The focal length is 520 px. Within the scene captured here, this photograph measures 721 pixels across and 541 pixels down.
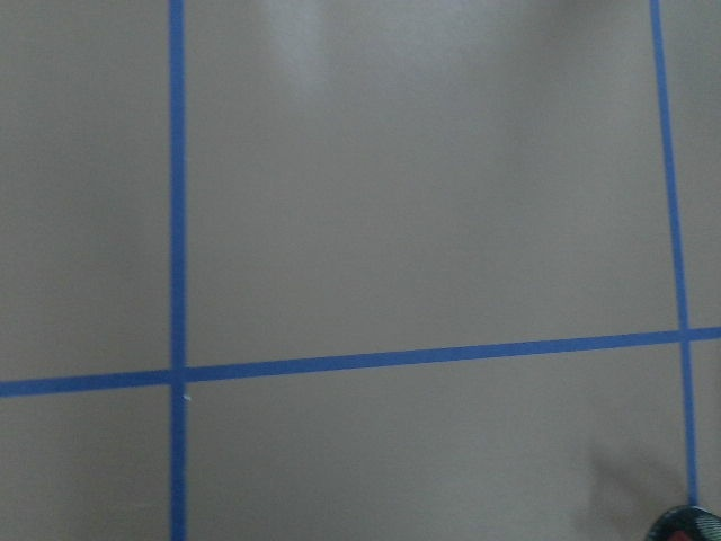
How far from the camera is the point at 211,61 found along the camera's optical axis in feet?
1.130

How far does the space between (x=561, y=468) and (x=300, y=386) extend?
212mm

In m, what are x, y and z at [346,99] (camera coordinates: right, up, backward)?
(-0.010, 0.121, -0.365)

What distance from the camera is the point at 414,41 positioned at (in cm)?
37.9

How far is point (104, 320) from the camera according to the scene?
325 millimetres

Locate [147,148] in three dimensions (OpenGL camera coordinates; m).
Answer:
(-0.136, 0.079, -0.333)

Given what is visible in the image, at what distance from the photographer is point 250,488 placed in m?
0.344

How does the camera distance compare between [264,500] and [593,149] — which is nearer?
[264,500]

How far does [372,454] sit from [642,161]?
314 millimetres

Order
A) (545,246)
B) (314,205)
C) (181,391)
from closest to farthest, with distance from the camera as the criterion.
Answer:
1. (181,391)
2. (314,205)
3. (545,246)

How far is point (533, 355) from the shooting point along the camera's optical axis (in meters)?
0.395

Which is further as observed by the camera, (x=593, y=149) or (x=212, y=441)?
(x=593, y=149)

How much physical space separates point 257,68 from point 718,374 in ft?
1.441

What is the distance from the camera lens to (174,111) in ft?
1.106

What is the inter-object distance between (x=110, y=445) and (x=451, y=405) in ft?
0.747

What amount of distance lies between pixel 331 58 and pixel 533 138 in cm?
16.3

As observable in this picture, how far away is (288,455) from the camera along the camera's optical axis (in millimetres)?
350

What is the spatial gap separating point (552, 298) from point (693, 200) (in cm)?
15.6

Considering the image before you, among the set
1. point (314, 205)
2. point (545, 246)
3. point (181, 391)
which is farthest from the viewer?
point (545, 246)

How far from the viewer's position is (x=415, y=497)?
0.371 m

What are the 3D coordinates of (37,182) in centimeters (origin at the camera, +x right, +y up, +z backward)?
(-19.7, 5.5, -31.8)

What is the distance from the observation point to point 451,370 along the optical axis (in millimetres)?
379

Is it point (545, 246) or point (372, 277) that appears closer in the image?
point (372, 277)
